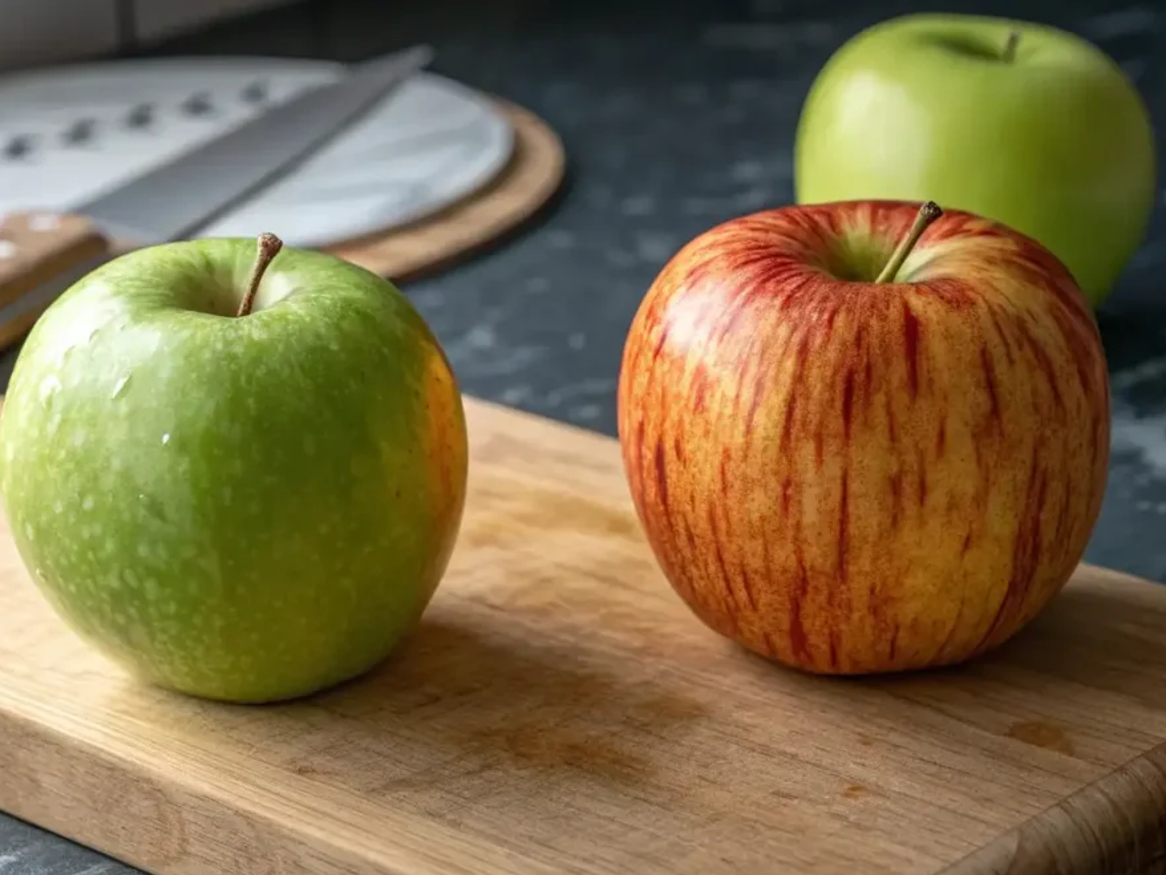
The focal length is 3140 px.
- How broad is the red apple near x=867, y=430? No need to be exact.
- 3 inches
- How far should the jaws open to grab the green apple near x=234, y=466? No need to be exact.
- 3 inches
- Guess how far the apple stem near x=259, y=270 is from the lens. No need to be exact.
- 21 inches
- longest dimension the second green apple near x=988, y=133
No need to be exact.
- 3 inches
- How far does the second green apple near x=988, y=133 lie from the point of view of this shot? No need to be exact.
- 27 inches
